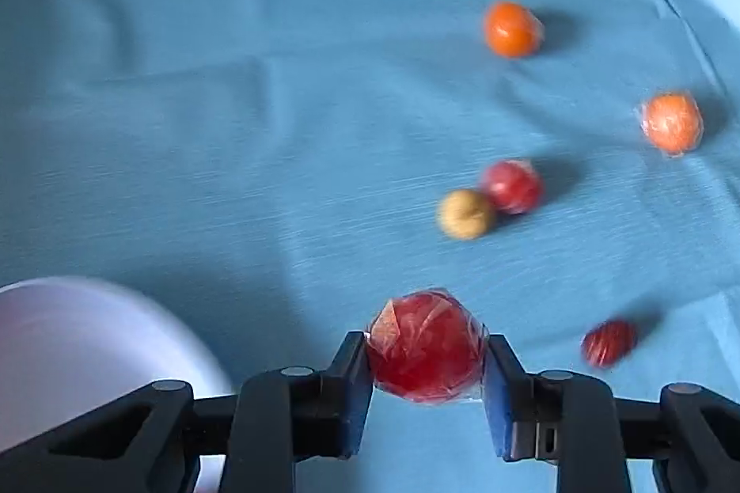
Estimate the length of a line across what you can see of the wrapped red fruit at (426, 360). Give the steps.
Physical size ≈ 2.8 cm
Endpoints: (426, 290), (426, 403)
Size in pixels = 403 - 290 = 113 px
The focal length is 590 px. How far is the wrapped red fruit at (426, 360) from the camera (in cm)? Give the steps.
Depth = focal length * physical size / size in pixels = 590 * 2.8 / 113 = 14.6 cm
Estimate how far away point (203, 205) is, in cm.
30.7
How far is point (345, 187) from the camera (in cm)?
32.2
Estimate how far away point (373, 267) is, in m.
0.30
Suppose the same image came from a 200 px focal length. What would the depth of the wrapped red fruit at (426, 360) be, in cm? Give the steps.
Depth = focal length * physical size / size in pixels = 200 * 2.8 / 113 = 5.0 cm
